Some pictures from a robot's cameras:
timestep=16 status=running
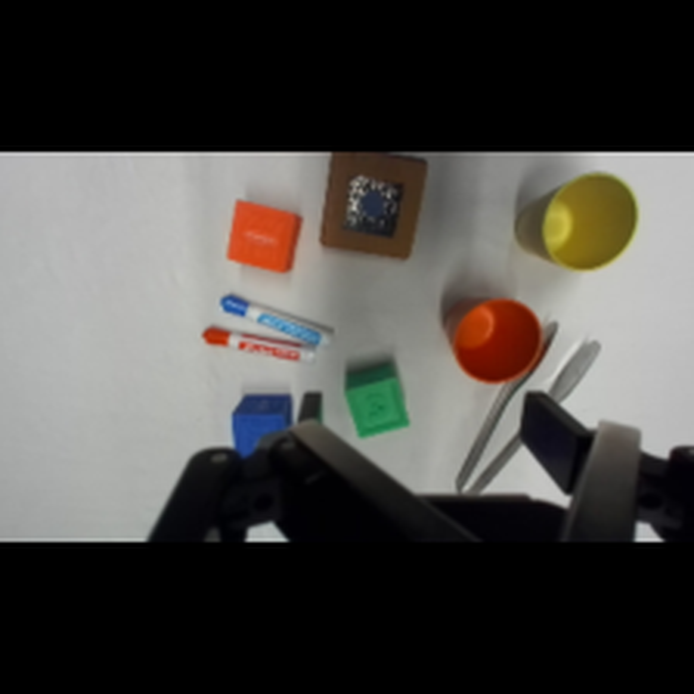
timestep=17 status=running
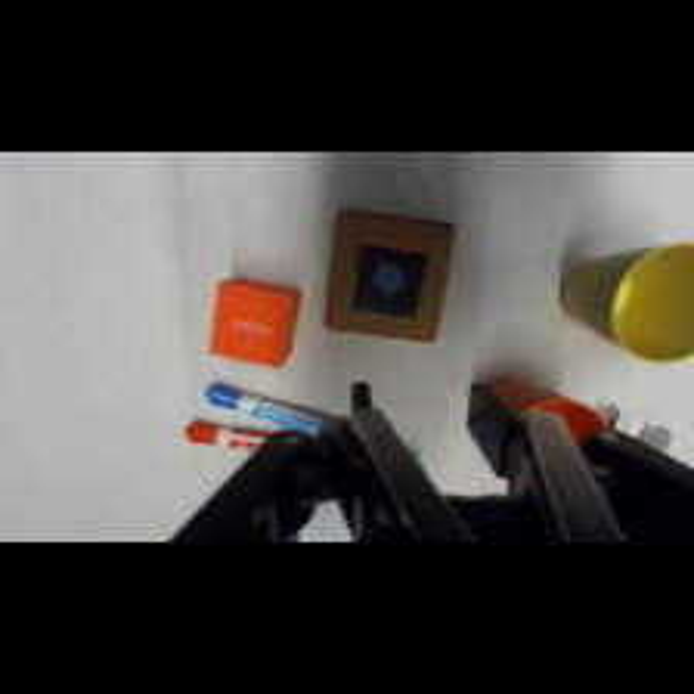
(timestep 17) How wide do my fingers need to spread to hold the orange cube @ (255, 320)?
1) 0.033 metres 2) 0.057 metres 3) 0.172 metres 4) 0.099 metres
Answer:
2
